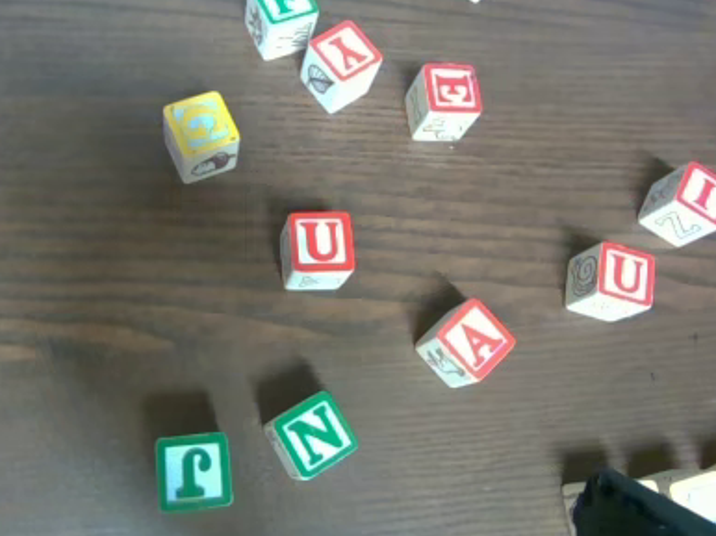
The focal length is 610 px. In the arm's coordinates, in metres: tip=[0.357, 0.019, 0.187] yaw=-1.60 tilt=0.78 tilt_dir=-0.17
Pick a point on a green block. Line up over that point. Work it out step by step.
Green block: at (191, 455)
Where the gripper would land: (215, 495)
Gap right in the image ≈ -0.010 m
Gap up in the image ≈ 0.016 m
Image right, in the arm's axes = (cos(yaw), sin(yaw)) = (cos(-1.60), sin(-1.60)) = (-0.029, -1.000)
Image up, in the arm's axes = (-sin(yaw), cos(yaw)) = (1.000, -0.029)
Move = gap right · image right + gap up · image up = -0.010 · (-0.029, -1.000) + 0.016 · (1.000, -0.029) = (0.016, 0.010) m
Goal = tip + move = (0.357, 0.019) + (0.016, 0.010) = (0.373, 0.029) m
Distance to move = √(0.016² + 0.010²) = 0.019 m
Lined up to begin with (within 0.02 m)? 0.019 < 0.02, so yes
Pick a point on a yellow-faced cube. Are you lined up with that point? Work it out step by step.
Yellow-faced cube: at (201, 125)
Where the gripper would land: (215, 495)
Gap right in the image ≈ -0.015 m
Gap up in the image ≈ 0.172 m
Image right, in the arm's axes = (cos(yaw), sin(yaw)) = (cos(-1.60), sin(-1.60)) = (-0.029, -1.000)
Image up, in the arm's axes = (-sin(yaw), cos(yaw)) = (1.000, -0.029)
Move = gap right · image right + gap up · image up = -0.015 · (-0.029, -1.000) + 0.172 · (1.000, -0.029) = (0.172, 0.010) m
Goal = tip + move = (0.357, 0.019) + (0.172, 0.010) = (0.529, 0.029) m
Distance to move = √(0.172² + 0.010²) = 0.172 m
Lined up (within 0.02 m)? 0.172 ≥ 0.02, so no
